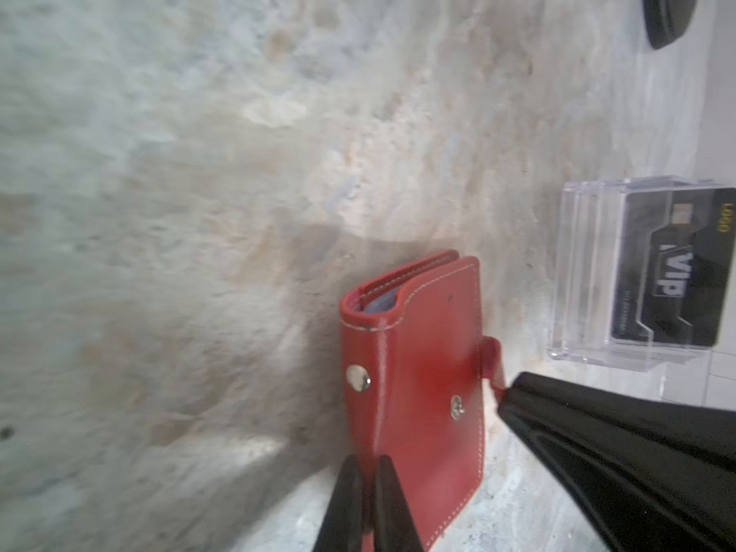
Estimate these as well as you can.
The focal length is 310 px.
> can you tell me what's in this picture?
a red wallet-like case with white stitching stands on a mottled stone-like surface between dark gripper fingers, with a clear box holding a dark card off to the right.
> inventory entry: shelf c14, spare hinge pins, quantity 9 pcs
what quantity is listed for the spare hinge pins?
9 pcs
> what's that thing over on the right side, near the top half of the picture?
it's a clear plastic box with a dark card in it.
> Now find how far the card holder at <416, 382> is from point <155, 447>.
About 7.0 cm
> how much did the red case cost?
i can't tell its price from the photo.
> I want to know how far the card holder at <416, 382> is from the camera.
About 9.8 cm
